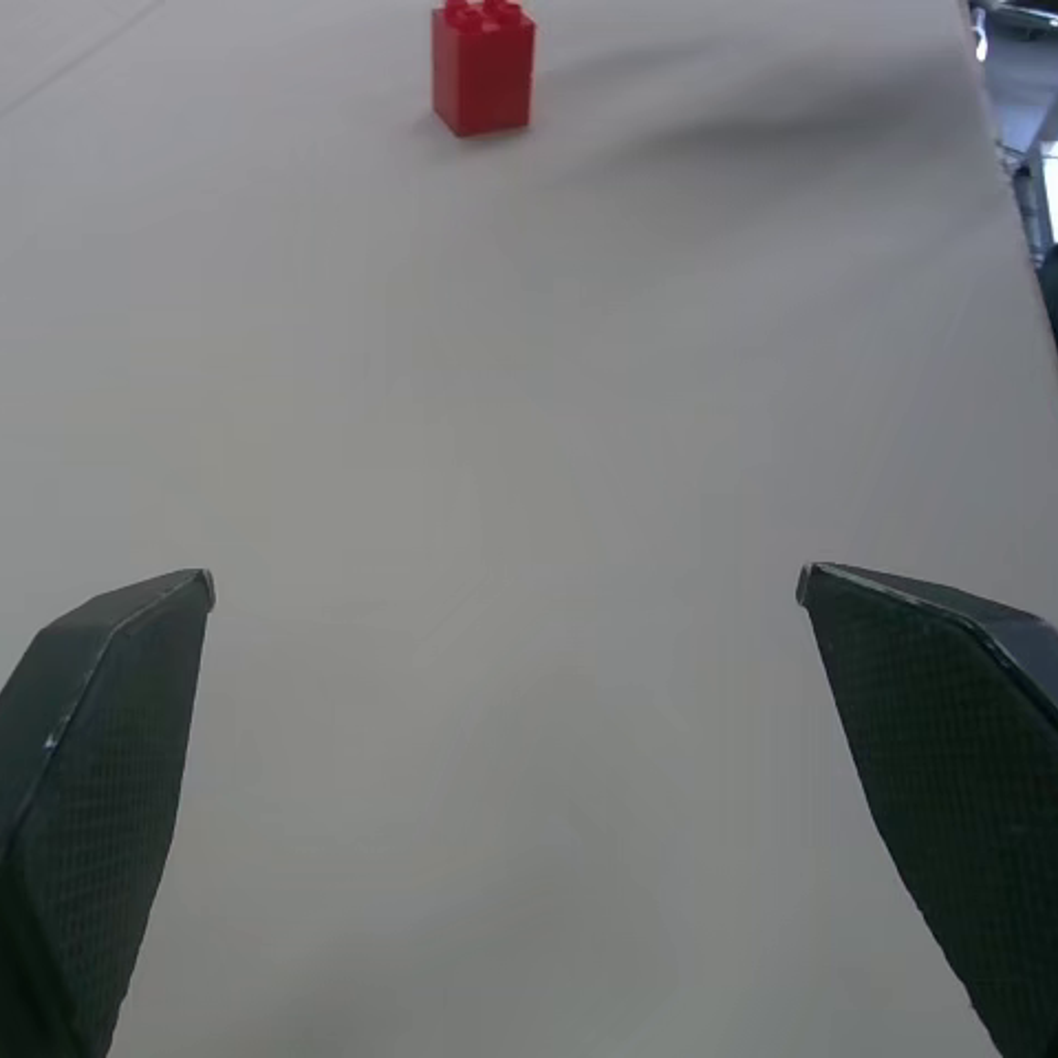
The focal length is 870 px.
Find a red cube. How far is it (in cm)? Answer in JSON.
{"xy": [483, 65], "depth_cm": 31.6}
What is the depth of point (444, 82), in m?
0.33
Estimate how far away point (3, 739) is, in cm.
6.3
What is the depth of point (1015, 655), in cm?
6.8
